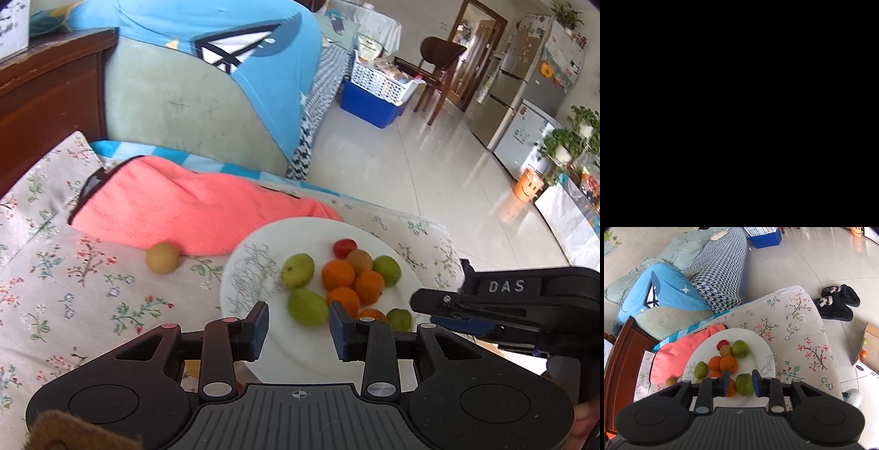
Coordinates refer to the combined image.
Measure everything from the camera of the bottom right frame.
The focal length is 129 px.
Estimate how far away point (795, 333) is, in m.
0.214
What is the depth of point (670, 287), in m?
0.283
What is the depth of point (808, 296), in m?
0.254
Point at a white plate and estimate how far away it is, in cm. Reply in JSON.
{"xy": [758, 345], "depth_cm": 22.2}
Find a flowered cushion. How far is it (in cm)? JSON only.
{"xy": [802, 333], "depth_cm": 20.8}
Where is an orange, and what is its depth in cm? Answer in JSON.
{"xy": [732, 390], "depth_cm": 18.8}
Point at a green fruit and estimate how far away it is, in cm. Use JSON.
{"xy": [744, 387], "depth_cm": 17.9}
